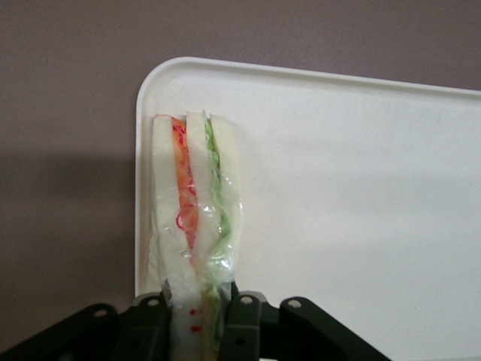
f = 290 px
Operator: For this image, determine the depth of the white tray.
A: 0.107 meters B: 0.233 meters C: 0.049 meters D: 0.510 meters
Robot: B: 0.233 meters
